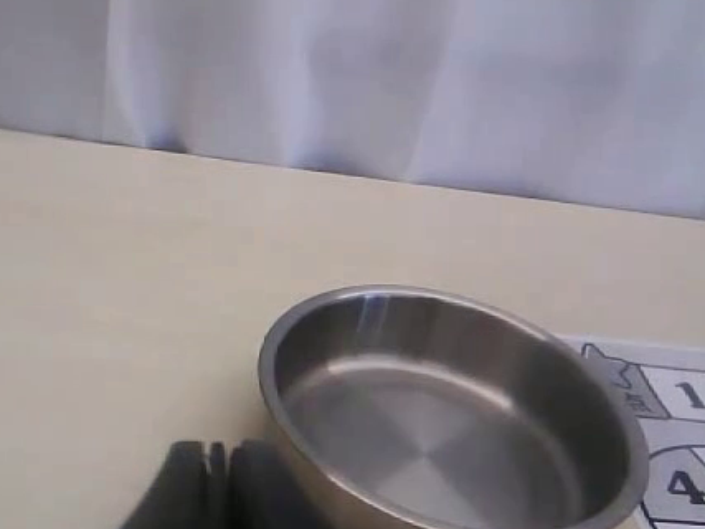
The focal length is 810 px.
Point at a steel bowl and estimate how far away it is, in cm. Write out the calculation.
Location: (279, 410)
Edge pixels: (259, 380), (640, 496)
Size in the image = √((640 - 259)² + (496 - 380)²) = 398 px
True size ≈ 16.7 cm
Distance = focal length × true size / size in the image = 810 × 16.7 / 398 = 34.0 cm
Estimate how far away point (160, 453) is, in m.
0.385
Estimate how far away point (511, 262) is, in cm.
59.0
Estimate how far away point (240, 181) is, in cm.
64.7
